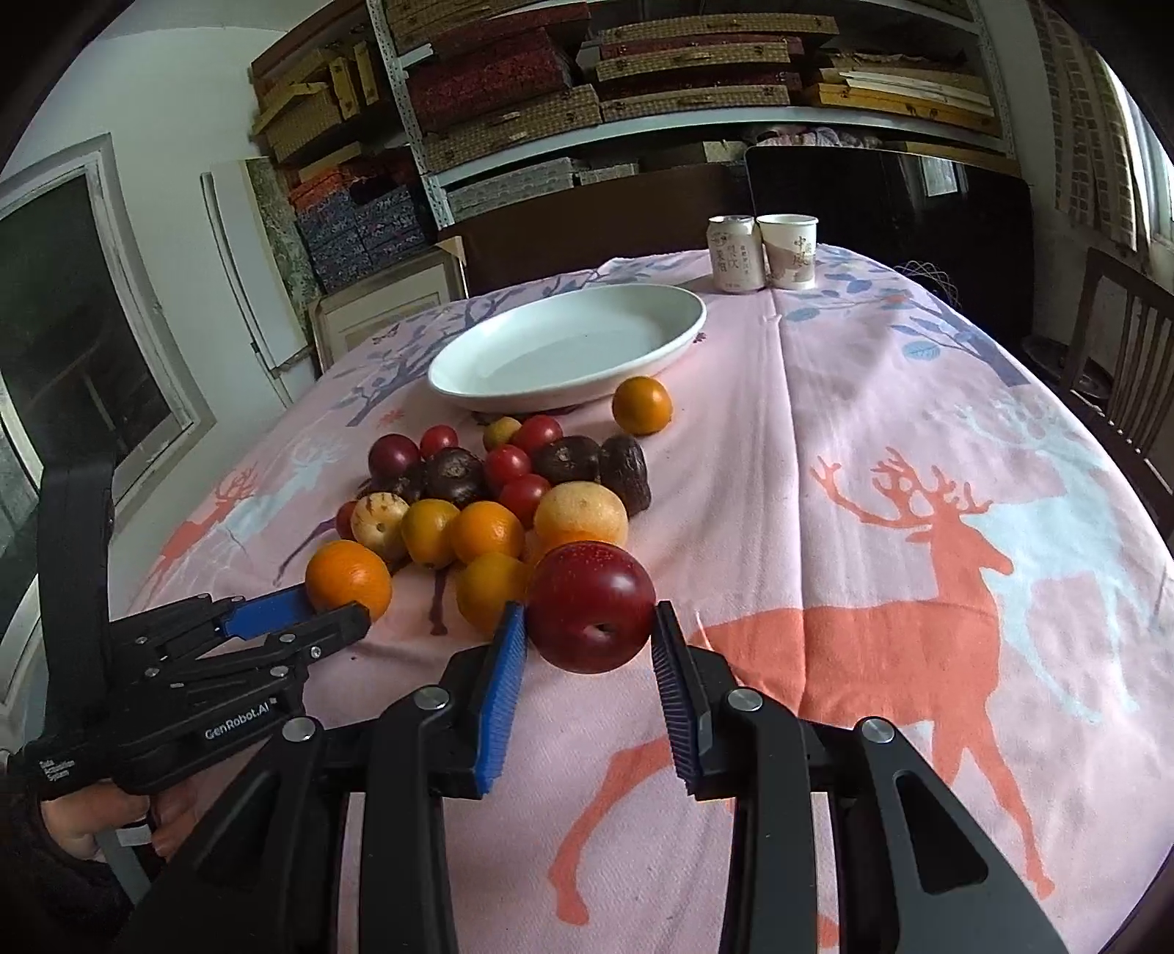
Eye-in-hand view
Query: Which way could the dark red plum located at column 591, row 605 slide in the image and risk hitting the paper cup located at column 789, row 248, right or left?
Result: right
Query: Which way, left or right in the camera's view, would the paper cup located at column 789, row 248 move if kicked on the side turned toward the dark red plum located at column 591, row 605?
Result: right
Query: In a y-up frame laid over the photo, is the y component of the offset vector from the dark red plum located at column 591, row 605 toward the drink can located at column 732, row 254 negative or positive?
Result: positive
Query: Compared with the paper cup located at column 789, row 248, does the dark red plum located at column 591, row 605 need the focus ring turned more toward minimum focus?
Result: yes
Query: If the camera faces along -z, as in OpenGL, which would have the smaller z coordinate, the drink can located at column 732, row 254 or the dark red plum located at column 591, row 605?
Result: the drink can
